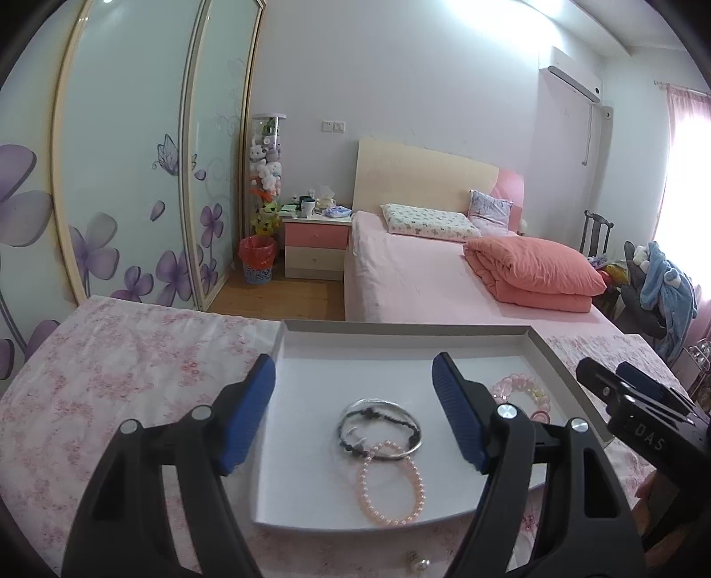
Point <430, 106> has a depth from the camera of 1.71 meters.
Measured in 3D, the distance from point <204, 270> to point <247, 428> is 1.64 meters.
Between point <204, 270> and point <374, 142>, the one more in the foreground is point <204, 270>.
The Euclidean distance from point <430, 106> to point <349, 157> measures 0.77 meters.
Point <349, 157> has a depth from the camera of 1.90 meters.
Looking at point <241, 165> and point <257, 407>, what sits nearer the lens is point <257, 407>.
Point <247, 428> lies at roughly 0.08 meters from the camera.
